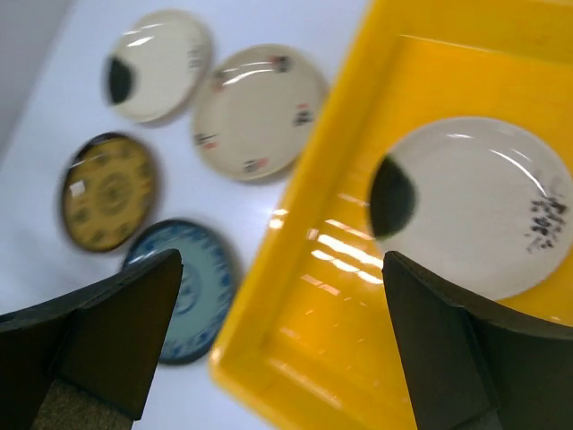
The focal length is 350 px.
Which object is farther from the gripper's fingertips in 3D space, the cream blotched plate at [260, 102] or the yellow bin at [305, 351]? The cream blotched plate.
Please identify whether the brown-gold plate at [110, 181] or the dark blotch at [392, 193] is farther from the gripper's fingertips. The brown-gold plate.
